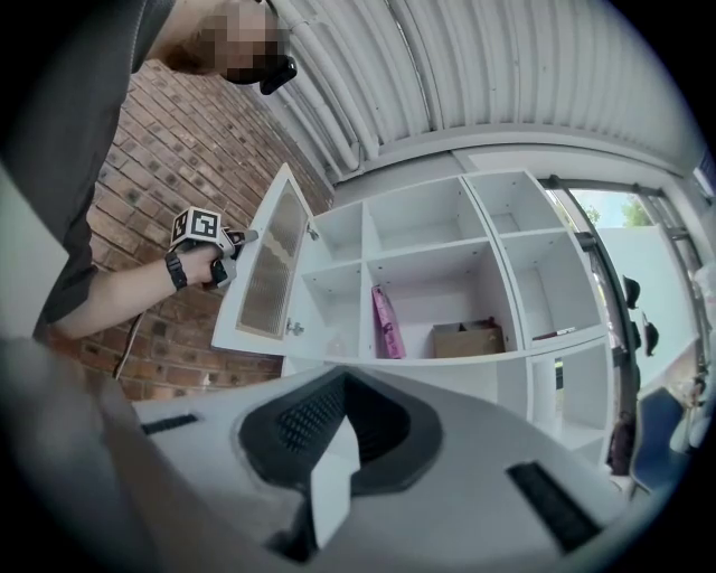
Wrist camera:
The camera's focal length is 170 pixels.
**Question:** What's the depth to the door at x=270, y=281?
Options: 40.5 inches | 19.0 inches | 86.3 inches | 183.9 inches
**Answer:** 19.0 inches

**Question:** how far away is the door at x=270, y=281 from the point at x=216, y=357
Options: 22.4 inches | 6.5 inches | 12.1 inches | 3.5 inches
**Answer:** 12.1 inches

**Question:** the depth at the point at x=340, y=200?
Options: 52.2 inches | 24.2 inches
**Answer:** 52.2 inches

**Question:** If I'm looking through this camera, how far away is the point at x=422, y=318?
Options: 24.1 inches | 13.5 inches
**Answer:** 24.1 inches

